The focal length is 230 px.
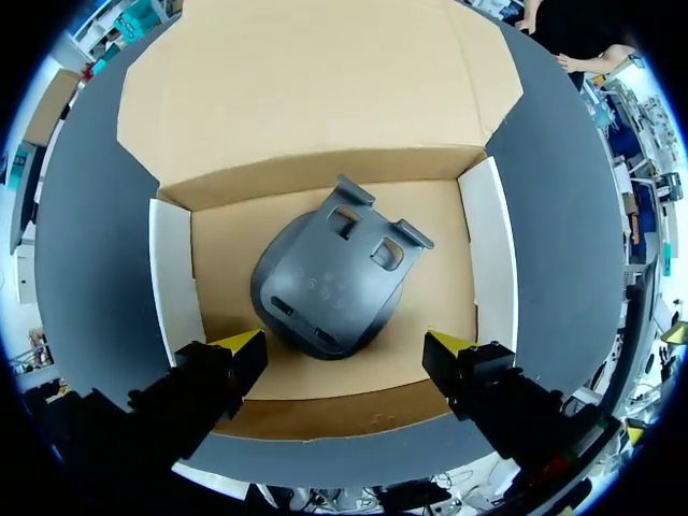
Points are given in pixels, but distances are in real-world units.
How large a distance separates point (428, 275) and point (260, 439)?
140 mm

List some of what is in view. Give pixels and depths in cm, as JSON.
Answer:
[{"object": "dark phone stand", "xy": [332, 283], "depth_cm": 10.9}]

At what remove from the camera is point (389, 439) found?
0.128m

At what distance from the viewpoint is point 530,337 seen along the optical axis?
139 mm

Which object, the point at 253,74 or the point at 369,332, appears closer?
the point at 253,74

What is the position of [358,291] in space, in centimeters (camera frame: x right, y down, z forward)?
(0.6, 1.9, 11.0)

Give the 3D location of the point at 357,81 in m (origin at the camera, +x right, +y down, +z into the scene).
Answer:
(0.005, -0.079, 0.083)

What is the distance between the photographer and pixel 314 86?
3.23 inches

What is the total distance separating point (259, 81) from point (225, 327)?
14.0cm

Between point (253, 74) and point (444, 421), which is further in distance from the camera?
point (444, 421)

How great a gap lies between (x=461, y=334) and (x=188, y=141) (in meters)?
0.197

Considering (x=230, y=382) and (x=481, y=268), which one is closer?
(x=230, y=382)

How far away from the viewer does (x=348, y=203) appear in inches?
4.46

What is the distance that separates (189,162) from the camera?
86 mm

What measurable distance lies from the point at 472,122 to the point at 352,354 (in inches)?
5.86

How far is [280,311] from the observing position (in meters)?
0.108

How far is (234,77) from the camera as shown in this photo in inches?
2.94

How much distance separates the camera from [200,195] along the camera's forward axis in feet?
0.354
